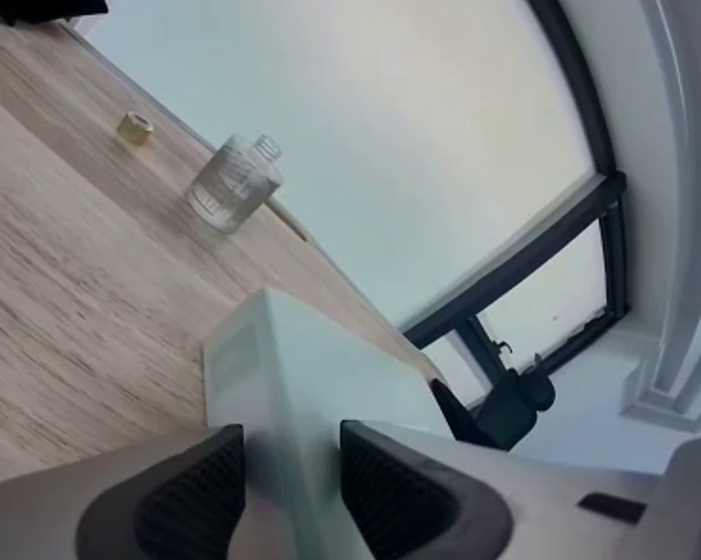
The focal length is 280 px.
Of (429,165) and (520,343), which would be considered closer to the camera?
(429,165)

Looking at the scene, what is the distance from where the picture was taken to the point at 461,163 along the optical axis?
2.867 feet

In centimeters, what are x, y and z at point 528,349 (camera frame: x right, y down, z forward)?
(90.4, 33.5, 136.1)

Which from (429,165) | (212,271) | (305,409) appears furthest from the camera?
(429,165)

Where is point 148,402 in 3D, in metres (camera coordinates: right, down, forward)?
(-0.089, 0.056, 0.101)

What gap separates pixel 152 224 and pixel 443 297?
1098 millimetres

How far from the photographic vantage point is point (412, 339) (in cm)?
112.6

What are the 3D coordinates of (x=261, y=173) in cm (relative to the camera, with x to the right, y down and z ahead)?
(-7.6, -9.6, 23.6)

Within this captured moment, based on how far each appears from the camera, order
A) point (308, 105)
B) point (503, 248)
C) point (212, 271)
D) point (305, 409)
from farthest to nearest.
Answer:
point (503, 248), point (308, 105), point (212, 271), point (305, 409)

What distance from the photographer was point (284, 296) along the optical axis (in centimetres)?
13.5

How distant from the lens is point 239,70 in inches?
24.22

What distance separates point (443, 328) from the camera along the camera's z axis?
111.0 cm

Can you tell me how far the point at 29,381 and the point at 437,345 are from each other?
126.3 centimetres

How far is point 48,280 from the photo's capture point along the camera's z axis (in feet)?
0.277

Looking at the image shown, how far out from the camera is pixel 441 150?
84.1 centimetres

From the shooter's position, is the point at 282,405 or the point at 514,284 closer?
the point at 282,405

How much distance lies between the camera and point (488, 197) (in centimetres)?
95.2

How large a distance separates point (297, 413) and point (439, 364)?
129.2cm

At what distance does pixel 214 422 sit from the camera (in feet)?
0.392

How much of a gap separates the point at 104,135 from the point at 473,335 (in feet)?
4.323

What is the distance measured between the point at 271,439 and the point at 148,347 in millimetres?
80

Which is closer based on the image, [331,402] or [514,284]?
[331,402]

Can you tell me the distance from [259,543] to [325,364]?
0.079 metres
